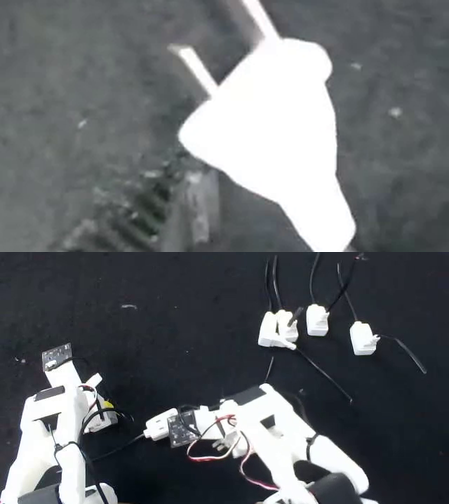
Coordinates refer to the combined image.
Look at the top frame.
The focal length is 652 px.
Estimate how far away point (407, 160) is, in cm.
11.6
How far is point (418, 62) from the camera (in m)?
0.108
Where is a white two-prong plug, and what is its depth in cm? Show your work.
Pixel: (268, 130)
Opposite edges: (232, 180), (329, 59)
Size in the image = √((329 - 232)² + (180 - 59)²) = 155 px
Real size ≈ 2.6 cm
Depth = focal length × real size / size in the image = 652 × 2.6 / 155 = 10.9 cm
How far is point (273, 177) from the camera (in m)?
0.109
